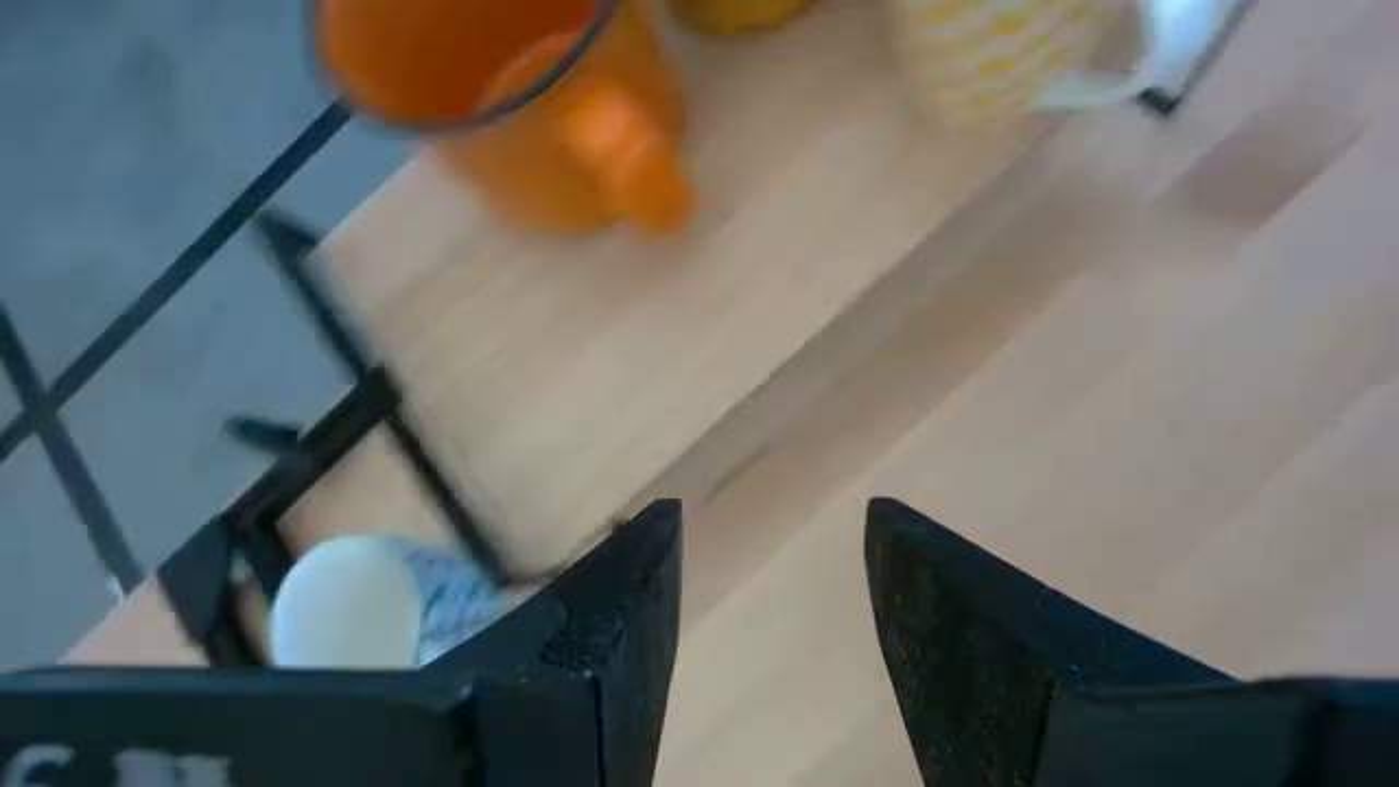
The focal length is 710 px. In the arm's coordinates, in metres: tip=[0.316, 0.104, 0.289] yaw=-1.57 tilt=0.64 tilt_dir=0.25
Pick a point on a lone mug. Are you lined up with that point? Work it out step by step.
Lone mug: at (359, 606)
Going straight down, the gripper lands at: (823, 573)
Gap right in the picture ≈ -0.216 m
Gap up in the picture ≈ -0.017 m
Picture right, in the arm's axes = (cos(yaw), sin(yaw)) = (cos(-1.57), sin(-1.57)) = (0.001, -1.000)
Picture up, in the arm's axes = (-sin(yaw), cos(yaw)) = (1.000, 0.001)
Move = gap right × picture right + gap up × picture up = -0.216 × (0.001, -1.000) + (-0.017) × (1.000, 0.001) = (-0.017, 0.216) m
Target = tip + move = (0.316, 0.104) + (-0.017, 0.216) = (0.299, 0.320) m
Length of the move = √((-0.017)² + 0.216²) = 0.217 m
Lined up (within 0.02 m)? 0.217 ≥ 0.02, so no
